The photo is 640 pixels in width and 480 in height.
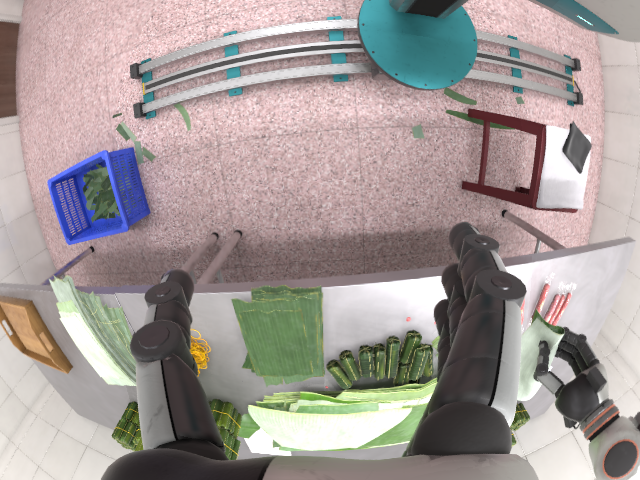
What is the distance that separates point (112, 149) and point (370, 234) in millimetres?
1384

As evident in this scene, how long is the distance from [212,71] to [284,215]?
717 millimetres

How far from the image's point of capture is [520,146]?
3.388 ft

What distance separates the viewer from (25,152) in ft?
3.27

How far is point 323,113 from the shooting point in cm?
102.0

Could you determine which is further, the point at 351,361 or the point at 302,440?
the point at 302,440

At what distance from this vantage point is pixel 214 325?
50.5 centimetres

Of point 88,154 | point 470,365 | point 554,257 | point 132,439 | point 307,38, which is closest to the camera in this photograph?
point 470,365

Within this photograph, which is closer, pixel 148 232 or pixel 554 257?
pixel 554 257

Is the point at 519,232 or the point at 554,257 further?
the point at 519,232

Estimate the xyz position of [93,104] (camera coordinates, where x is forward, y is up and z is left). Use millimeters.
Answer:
(944, 714, 1194)

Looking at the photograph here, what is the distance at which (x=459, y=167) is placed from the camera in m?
1.09

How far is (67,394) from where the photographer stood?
785mm

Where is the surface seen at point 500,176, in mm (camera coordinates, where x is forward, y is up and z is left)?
(1101, 312, -886)

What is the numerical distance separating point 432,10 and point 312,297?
92.0cm

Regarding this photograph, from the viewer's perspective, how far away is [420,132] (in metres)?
1.04

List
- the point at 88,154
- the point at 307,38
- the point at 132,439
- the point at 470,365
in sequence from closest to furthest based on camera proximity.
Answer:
the point at 470,365
the point at 132,439
the point at 307,38
the point at 88,154

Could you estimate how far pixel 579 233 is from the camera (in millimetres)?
1210

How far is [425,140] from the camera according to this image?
1054mm

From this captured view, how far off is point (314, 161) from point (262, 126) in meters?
0.27

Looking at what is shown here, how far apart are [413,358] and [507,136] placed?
45.53 inches

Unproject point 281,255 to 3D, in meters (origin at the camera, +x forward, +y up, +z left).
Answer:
(1.279, -0.074, 0.183)

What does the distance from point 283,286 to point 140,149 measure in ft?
3.71
